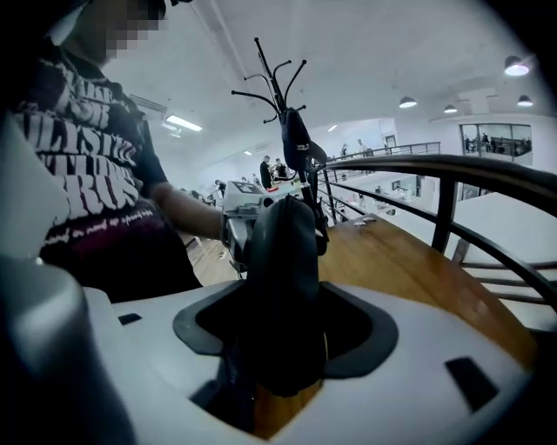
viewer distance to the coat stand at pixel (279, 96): 0.5 meters
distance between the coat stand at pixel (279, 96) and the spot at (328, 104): 4.1 meters
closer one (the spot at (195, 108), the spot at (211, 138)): the spot at (195, 108)
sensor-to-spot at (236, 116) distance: 3.3 meters
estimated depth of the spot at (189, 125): 2.4 meters
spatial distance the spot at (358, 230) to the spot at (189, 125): 3.9 meters
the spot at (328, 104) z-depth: 3.1 meters
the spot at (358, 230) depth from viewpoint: 0.6 meters
